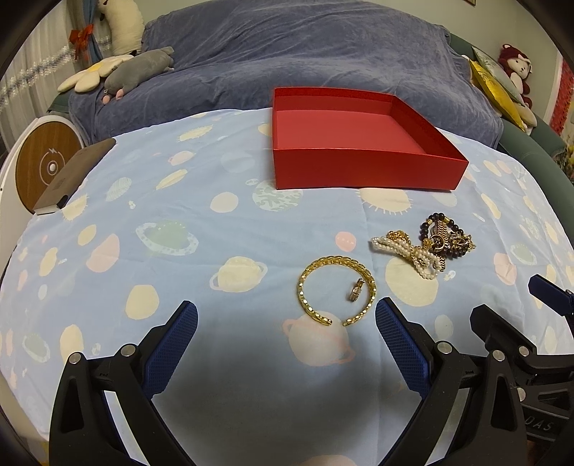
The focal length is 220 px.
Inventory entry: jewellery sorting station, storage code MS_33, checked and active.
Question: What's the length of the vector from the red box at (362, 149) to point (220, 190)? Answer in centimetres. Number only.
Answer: 15

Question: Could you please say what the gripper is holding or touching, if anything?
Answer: Nothing, it appears empty

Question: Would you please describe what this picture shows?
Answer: Black robotic grippers are over a table with a patterned blue cover, which holds some jewellery and an open red box, with a draped sofa and plush toys behind.

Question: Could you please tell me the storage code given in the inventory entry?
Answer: The storage code is MS_33.

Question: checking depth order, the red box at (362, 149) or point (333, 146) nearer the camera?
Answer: red box at (362, 149)

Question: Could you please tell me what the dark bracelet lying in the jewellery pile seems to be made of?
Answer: Dark beads

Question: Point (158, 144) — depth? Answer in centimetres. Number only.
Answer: 31

